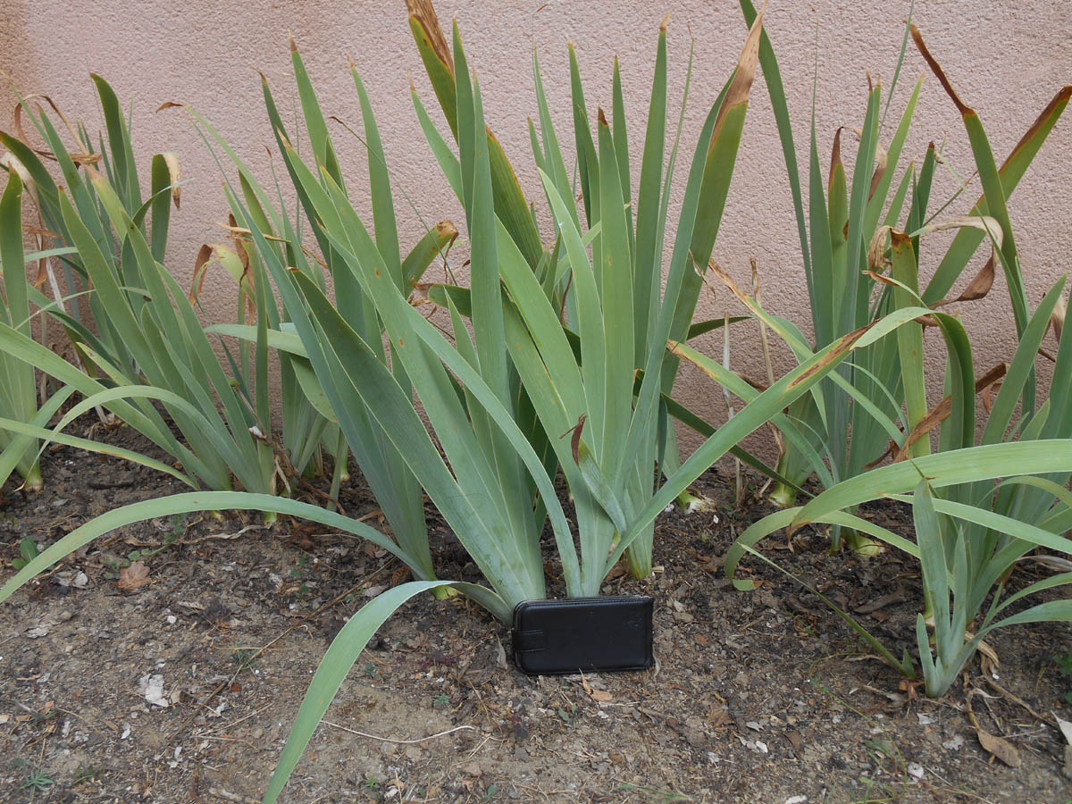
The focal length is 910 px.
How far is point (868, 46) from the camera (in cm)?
117.5
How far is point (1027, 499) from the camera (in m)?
0.82
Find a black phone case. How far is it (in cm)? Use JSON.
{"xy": [583, 634], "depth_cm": 85.0}
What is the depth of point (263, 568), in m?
1.02
